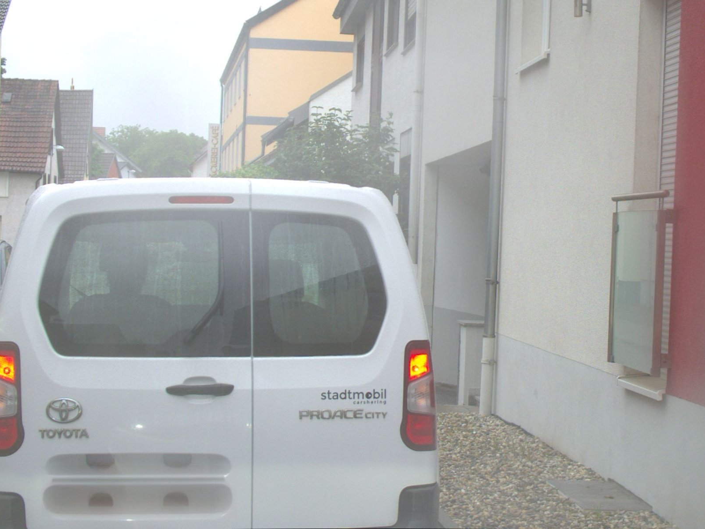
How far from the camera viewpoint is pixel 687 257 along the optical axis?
27.7 feet

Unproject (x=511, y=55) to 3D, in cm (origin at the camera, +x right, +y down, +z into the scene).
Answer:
(145, -190, 1378)

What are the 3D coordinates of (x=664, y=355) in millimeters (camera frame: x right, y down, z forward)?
(1735, 500, 8392)

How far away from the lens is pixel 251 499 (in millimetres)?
5463

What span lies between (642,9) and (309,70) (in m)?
45.1

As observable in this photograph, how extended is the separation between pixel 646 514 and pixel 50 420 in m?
4.40

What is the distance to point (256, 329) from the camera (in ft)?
18.2

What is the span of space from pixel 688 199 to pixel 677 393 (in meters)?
1.16

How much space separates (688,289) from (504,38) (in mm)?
6776

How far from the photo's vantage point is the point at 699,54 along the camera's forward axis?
8.33 m

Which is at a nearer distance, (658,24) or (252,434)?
(252,434)

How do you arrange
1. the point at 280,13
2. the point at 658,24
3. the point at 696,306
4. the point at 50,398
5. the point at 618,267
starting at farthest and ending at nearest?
1. the point at 280,13
2. the point at 618,267
3. the point at 658,24
4. the point at 696,306
5. the point at 50,398

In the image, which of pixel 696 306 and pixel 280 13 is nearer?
pixel 696 306

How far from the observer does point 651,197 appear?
9370 millimetres

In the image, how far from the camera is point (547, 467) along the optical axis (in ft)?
35.0

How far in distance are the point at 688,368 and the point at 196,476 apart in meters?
3.80

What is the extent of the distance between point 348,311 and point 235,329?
42 centimetres

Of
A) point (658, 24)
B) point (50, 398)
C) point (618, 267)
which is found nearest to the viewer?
point (50, 398)

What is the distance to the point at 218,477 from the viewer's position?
545 centimetres

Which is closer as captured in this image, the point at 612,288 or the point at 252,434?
the point at 252,434

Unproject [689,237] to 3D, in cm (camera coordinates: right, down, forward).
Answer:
(188, -15, 840)

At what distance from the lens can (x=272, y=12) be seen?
2133 inches

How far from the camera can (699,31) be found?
8321 millimetres
